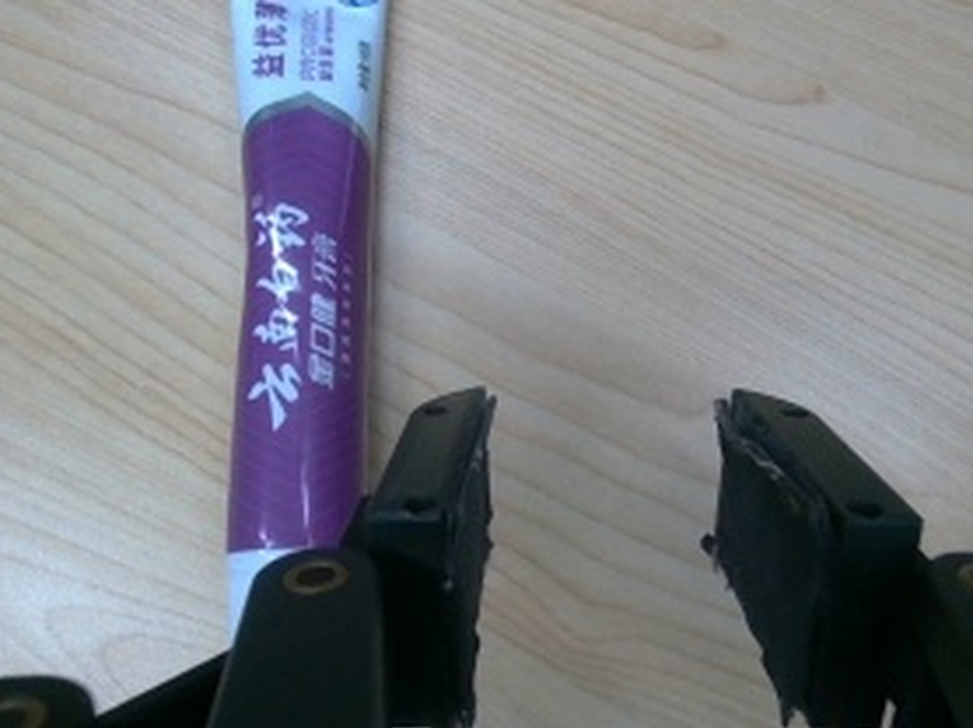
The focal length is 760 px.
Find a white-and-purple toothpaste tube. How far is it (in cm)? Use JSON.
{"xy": [306, 43], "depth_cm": 19.5}
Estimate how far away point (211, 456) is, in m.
0.189
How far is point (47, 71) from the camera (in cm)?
20.8
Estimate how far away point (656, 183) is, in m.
0.214
